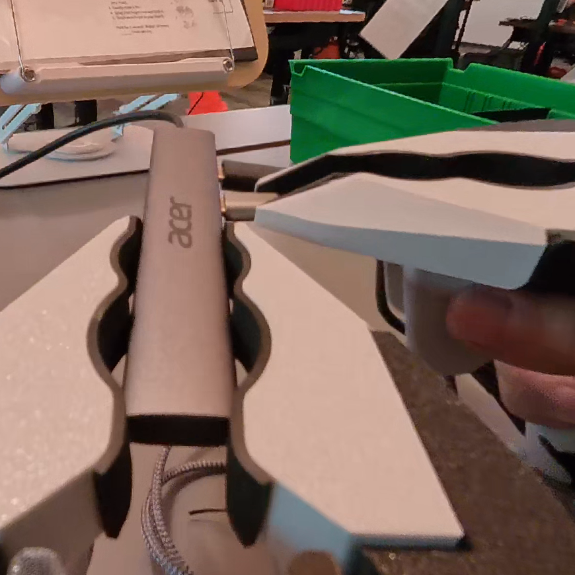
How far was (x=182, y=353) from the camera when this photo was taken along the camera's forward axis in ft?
0.324

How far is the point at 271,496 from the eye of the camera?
71mm

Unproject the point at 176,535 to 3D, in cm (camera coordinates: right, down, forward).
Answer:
(-4.2, 9.0, 19.0)

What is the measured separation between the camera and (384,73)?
61.5 centimetres

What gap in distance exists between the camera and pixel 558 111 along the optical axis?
0.561m

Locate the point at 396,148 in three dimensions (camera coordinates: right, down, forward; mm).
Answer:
(27, -39, 156)

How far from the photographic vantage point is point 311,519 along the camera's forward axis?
68 mm

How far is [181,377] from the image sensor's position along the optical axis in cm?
9.4

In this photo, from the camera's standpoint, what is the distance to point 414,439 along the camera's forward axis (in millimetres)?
81

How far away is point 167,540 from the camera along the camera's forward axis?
6.96 inches

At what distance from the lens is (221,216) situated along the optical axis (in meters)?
0.144
